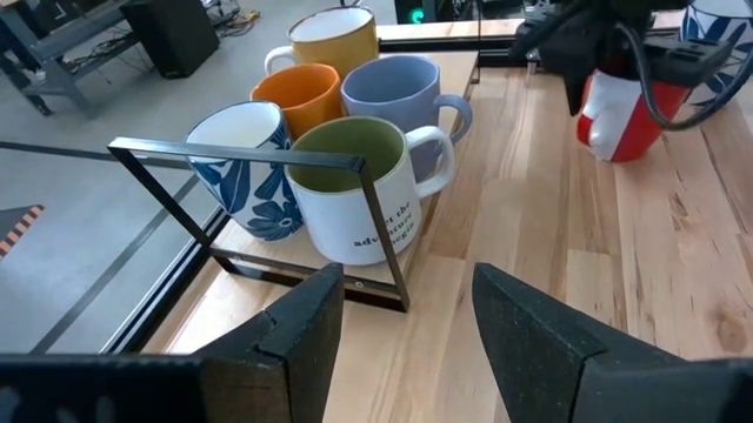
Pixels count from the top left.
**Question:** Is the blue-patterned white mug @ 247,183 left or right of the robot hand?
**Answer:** Should be left.

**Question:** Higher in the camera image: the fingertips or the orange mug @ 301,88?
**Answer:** The orange mug @ 301,88 is higher in the camera image.

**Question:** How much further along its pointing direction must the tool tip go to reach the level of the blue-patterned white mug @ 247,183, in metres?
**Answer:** Something like 0.183 metres.

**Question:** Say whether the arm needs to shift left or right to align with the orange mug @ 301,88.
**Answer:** I'd say left.

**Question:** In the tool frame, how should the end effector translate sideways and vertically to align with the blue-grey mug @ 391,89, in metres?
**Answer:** Shift 0.001 metres to the right and 0.044 metres up.

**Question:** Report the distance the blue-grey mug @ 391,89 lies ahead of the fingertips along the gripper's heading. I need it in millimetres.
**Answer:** Estimated 296 millimetres.

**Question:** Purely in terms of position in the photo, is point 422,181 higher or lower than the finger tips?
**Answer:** In the photo, point 422,181 appears higher than the finger tips.

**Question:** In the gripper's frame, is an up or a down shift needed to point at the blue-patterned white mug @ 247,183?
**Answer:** It's down in the gripper's frame.

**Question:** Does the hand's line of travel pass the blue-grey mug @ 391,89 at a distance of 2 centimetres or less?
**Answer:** No.

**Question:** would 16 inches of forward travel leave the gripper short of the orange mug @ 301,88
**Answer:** No.

